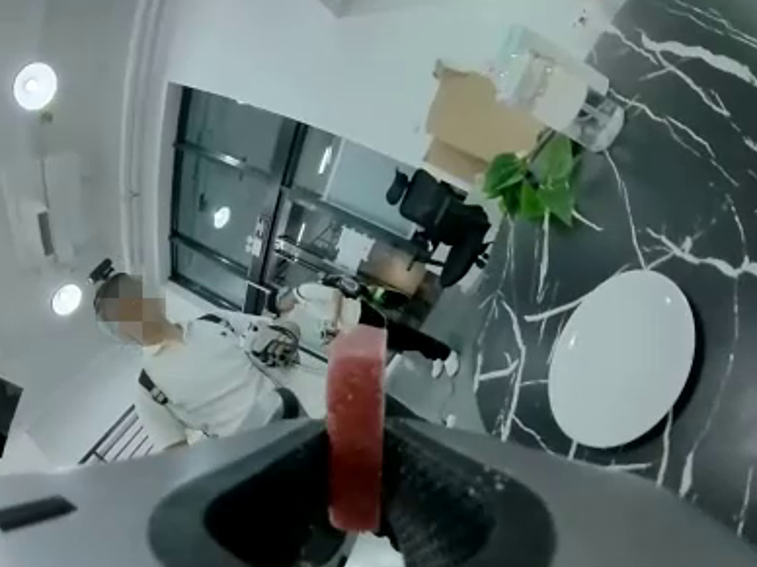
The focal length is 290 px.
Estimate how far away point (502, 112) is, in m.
2.375
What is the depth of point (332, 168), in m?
3.518
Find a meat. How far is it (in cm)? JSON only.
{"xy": [354, 425], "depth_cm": 8.9}
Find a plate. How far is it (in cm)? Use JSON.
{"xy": [623, 357], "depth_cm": 18.9}
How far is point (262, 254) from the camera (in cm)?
418.2
